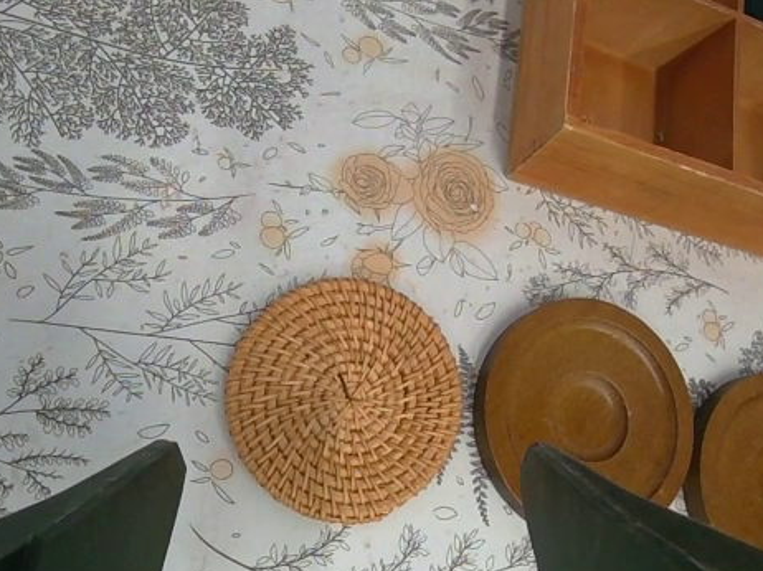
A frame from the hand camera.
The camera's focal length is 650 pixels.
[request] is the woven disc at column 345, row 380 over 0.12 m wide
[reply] No
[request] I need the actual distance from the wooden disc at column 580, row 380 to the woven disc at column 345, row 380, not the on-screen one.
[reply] 0.11 m
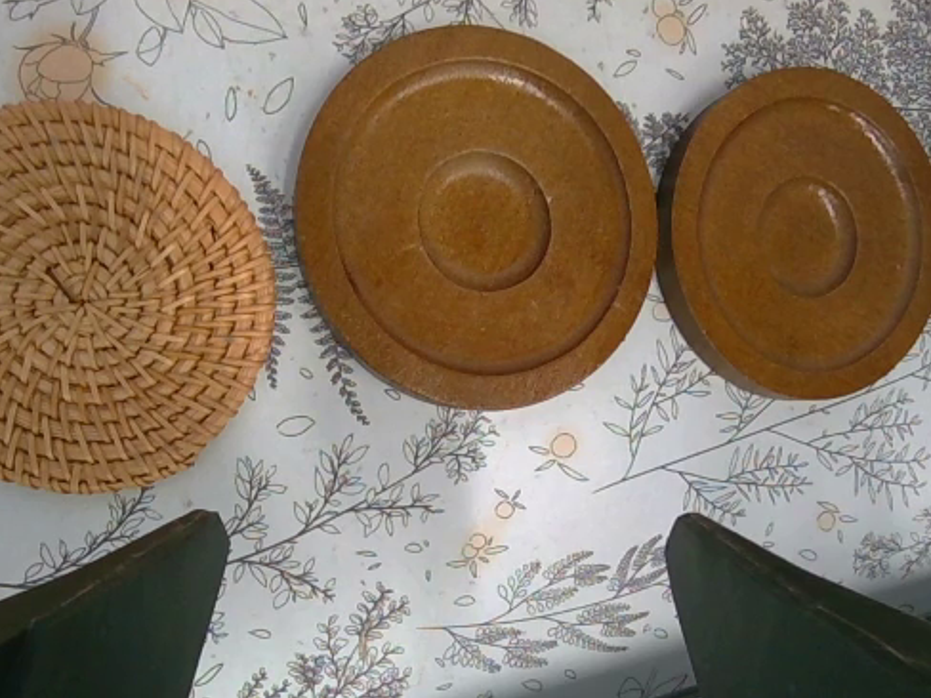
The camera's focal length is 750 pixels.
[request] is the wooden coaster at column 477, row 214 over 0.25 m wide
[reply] No
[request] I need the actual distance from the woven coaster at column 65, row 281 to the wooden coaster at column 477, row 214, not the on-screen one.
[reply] 0.11 m
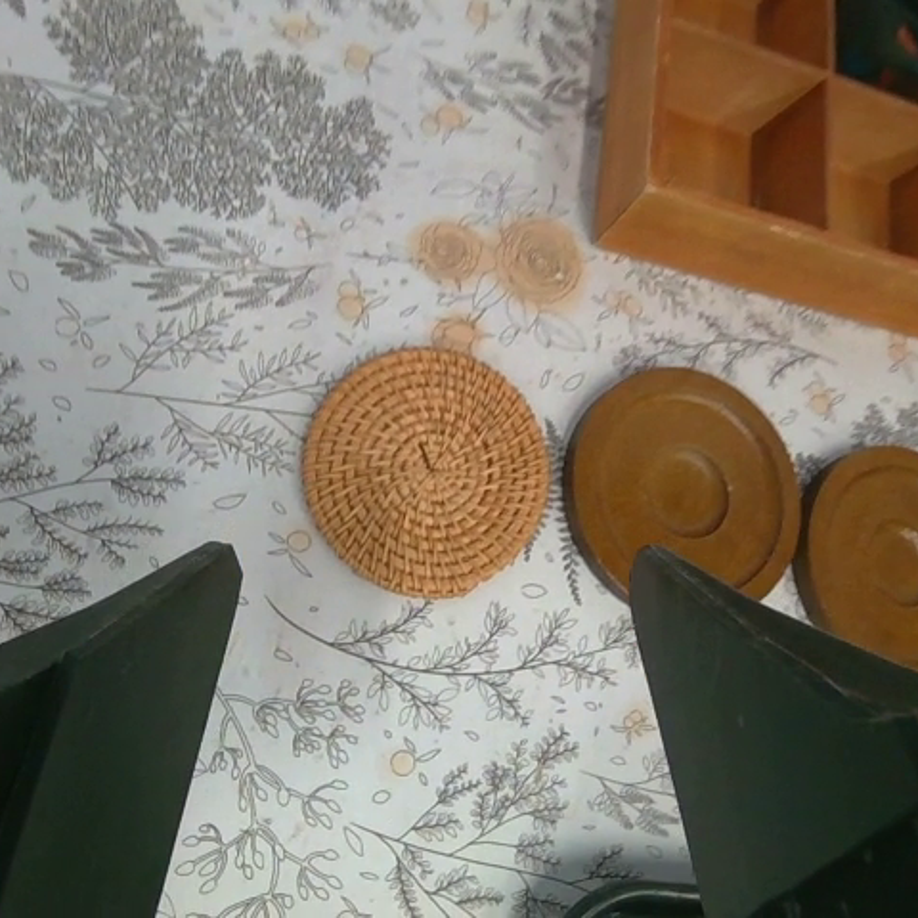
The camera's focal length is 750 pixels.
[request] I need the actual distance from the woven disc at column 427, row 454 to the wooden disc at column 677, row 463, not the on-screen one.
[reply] 0.11 m
